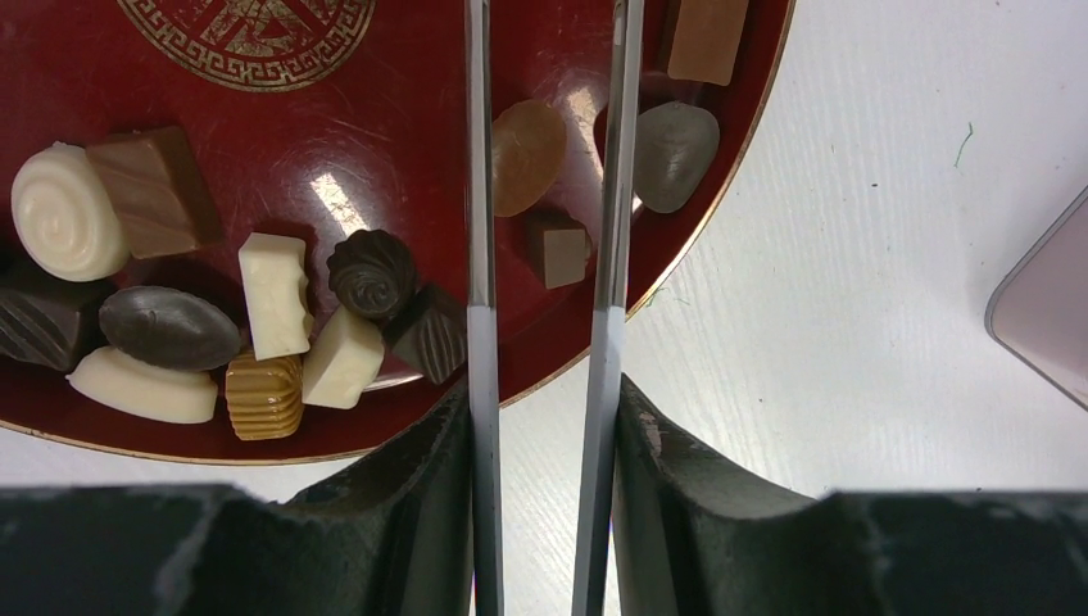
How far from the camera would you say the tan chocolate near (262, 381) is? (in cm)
17.2 cm
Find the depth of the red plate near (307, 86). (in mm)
162 mm
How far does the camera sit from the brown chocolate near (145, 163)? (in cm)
14.8 cm
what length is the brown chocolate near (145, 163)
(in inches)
1.3 in
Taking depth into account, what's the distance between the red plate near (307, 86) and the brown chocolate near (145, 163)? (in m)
0.048 m
